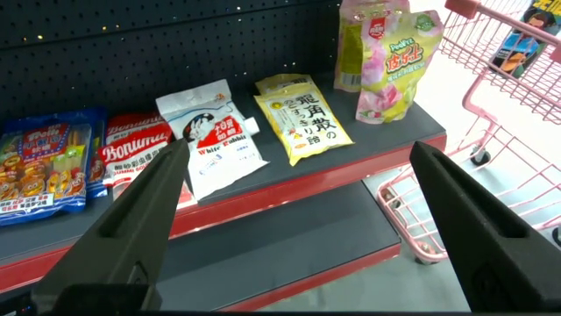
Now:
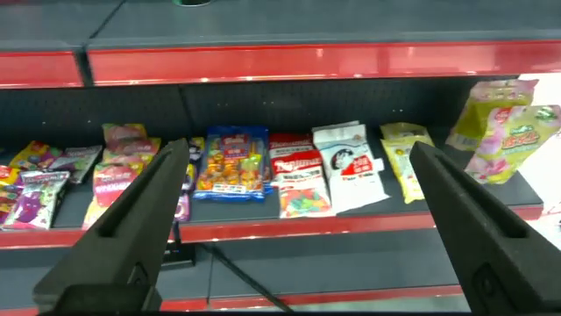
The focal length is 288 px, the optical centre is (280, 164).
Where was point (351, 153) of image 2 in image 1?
[211, 117]
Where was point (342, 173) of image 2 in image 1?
[199, 145]
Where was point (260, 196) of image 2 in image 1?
[80, 202]
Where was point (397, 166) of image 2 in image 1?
[276, 122]
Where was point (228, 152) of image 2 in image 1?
[31, 151]
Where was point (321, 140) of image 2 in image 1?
[170, 110]
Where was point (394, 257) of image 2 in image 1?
[317, 235]
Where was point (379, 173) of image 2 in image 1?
[254, 136]
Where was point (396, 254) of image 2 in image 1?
[318, 231]
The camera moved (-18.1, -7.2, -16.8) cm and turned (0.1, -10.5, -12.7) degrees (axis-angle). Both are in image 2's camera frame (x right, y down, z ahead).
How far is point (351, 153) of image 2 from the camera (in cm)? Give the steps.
In image 1: (211, 117)
Lens distortion: small
Without the rotation = (211, 117) rotated by (-0.1, 10.5, 12.7) degrees = (276, 111)
Parallax in x = 276 − 351 = -75 px
Pixels from centre = 276 − 280 = -4 px
Depth = (focal length × move right − pixels from centre × move ahead) ÷ parallax = (288 × (-18.1) − (-4) × (-16.8)) ÷ (-75) = (-5212.8 − 67.2) ÷ (-75) = -5280 ÷ (-75) = 70.4 cm
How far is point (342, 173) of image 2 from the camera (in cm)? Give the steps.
In image 1: (199, 145)
Lens distortion: small
Without the rotation = (199, 145) rotated by (-0.1, 10.5, 12.7) degrees = (259, 135)
Parallax in x = 259 − 342 = -83 px
Pixels from centre = 259 − 280 = -21 px
Depth = (focal length × move right − pixels from centre × move ahead) ÷ parallax = (288 × (-18.1) − (-21) × (-16.8)) ÷ (-83) = (-5212.8 − 352.8) ÷ (-83) = -5565.6 ÷ (-83) = 67.1 cm
